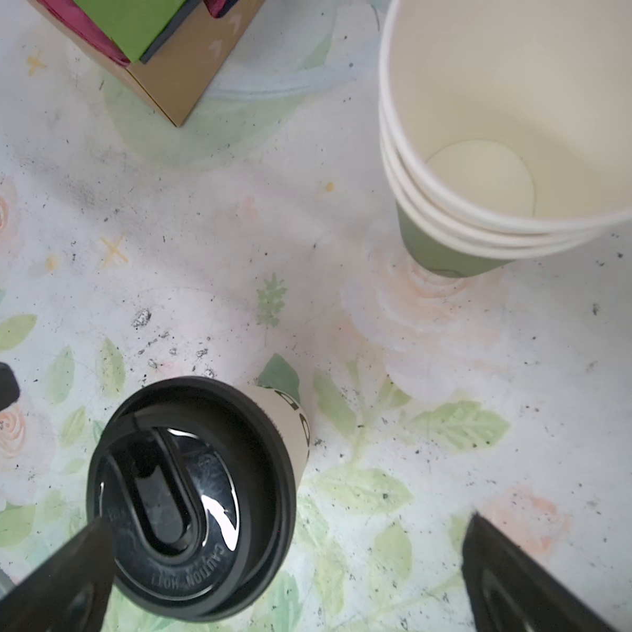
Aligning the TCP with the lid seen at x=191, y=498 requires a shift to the left.
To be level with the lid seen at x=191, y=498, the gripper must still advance 2.3 centimeters.
